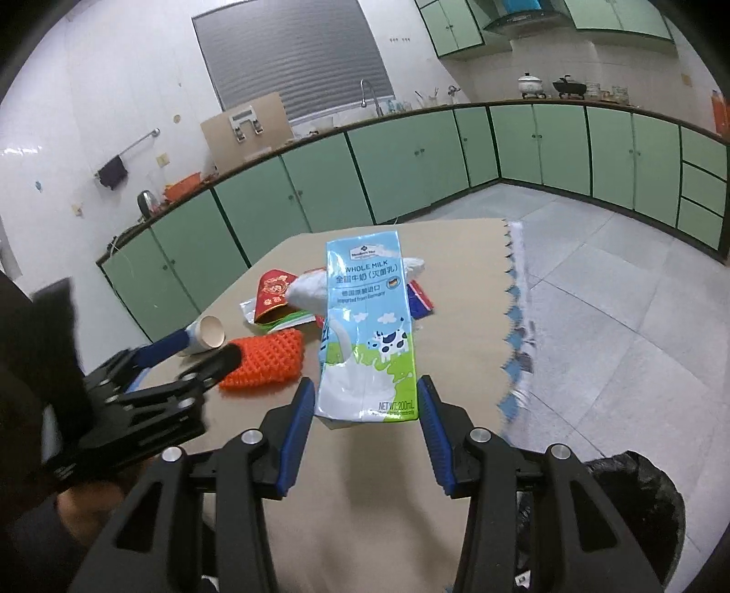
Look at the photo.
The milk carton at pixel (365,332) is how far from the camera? 14.6 cm
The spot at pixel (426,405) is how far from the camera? 10.3 cm
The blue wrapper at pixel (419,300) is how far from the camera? 32.8 cm
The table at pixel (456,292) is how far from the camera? 32.2 cm
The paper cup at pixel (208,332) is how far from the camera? 37.9 cm
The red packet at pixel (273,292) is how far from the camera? 37.6 cm
